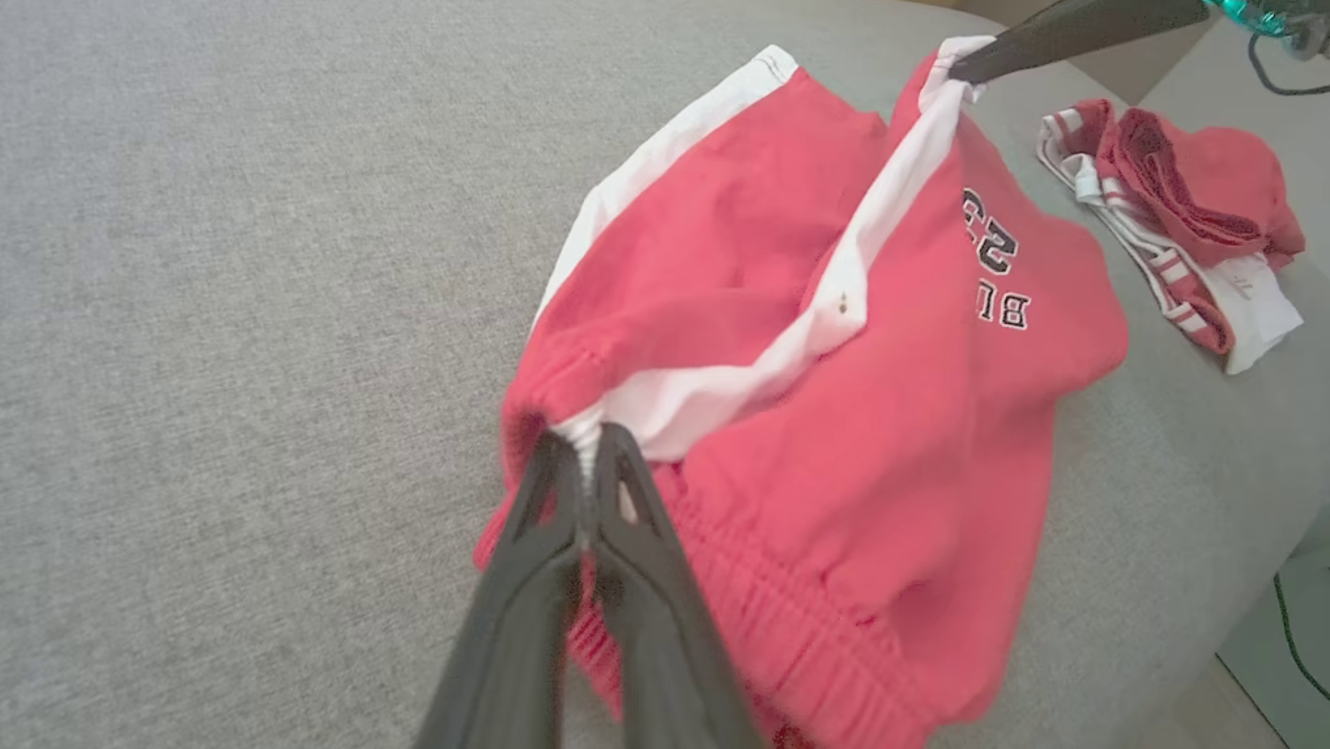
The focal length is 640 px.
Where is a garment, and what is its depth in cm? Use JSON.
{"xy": [830, 344], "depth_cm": 17.5}
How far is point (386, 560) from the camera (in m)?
0.15
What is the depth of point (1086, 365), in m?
0.22
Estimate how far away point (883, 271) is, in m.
0.20
